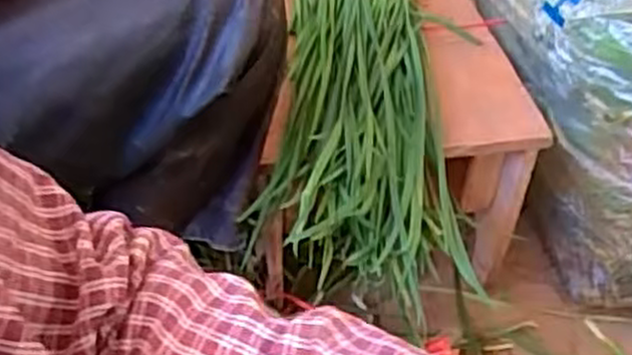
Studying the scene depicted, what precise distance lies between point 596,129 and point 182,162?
462 millimetres

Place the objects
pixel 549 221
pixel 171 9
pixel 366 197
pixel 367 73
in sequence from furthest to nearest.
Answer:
1. pixel 549 221
2. pixel 367 73
3. pixel 366 197
4. pixel 171 9

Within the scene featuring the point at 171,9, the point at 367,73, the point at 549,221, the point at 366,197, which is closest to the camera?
the point at 171,9

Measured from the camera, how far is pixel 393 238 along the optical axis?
731mm

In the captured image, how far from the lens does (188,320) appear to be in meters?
0.366

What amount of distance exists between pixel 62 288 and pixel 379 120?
0.487 m

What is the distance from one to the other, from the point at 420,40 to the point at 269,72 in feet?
0.961

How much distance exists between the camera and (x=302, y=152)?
771 millimetres

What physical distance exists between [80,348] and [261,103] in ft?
1.351

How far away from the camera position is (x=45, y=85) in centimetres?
61.7

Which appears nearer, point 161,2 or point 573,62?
point 161,2

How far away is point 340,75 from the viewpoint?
2.734 feet

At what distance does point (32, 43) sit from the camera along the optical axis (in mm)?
614

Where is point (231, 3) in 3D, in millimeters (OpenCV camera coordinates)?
(-67, -138, 636)

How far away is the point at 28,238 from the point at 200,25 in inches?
12.50

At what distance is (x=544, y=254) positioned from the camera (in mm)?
1086

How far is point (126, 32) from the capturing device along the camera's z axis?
61.4 cm

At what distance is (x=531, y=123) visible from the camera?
854 millimetres

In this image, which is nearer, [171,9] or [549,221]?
[171,9]

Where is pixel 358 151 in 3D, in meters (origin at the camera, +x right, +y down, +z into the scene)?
(0.040, -0.024, 0.752)

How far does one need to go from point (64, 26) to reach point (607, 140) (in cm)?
57.7

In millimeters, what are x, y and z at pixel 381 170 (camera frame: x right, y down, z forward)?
(62, -6, 752)

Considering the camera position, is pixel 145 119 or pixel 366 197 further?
pixel 366 197
